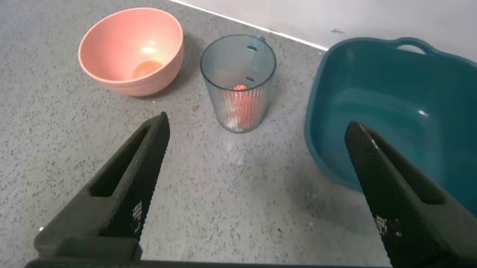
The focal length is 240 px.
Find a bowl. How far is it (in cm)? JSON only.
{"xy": [131, 48], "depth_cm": 38.8}
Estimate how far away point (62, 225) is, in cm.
6.6
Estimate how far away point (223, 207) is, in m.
0.300
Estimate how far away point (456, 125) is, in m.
0.314
